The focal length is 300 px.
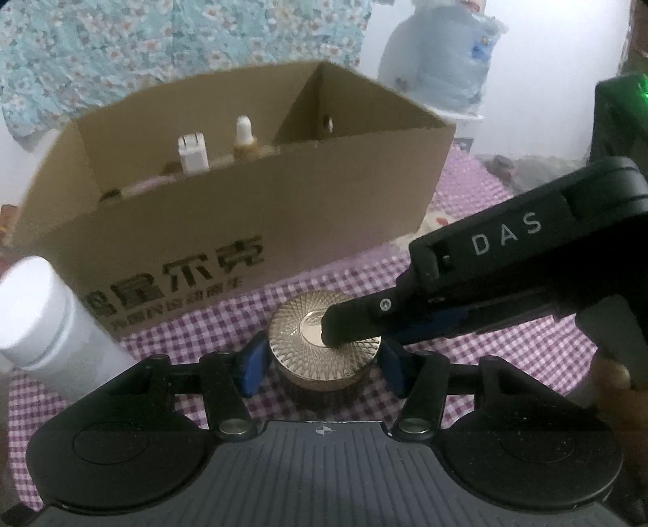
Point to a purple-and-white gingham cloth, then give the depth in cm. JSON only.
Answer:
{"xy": [499, 348], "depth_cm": 19.7}

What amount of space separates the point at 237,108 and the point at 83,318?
0.923 feet

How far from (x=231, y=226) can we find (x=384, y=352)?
0.335 feet

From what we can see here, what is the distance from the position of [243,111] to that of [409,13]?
3.057 ft

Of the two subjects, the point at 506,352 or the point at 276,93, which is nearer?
the point at 506,352

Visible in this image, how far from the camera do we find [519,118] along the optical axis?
131.1cm

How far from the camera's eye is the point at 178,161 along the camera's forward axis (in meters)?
0.309

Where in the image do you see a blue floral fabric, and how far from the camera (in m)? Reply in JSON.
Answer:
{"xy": [122, 45], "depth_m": 0.536}

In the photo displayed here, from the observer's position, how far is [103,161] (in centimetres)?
25.5

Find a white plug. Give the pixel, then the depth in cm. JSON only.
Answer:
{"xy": [192, 153], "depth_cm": 26.1}

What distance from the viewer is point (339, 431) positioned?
60 mm

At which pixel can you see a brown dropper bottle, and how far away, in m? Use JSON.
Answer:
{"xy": [244, 142], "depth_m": 0.203}

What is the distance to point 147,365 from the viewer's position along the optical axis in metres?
0.085

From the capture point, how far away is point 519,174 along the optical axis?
144.8 cm

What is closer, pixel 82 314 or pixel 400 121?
pixel 82 314

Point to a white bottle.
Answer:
(49, 320)

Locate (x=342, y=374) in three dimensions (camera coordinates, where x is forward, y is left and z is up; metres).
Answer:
(0.123, -0.007, -0.044)

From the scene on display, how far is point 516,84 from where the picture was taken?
1.122 m

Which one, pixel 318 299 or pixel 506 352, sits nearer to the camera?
pixel 318 299

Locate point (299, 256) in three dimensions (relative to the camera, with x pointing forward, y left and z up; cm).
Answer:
(21.2, 1.8, 0.8)

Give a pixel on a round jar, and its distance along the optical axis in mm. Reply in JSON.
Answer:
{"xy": [324, 345], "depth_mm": 133}

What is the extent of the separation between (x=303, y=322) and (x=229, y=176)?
78 millimetres

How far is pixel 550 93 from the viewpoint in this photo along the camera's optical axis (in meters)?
1.210
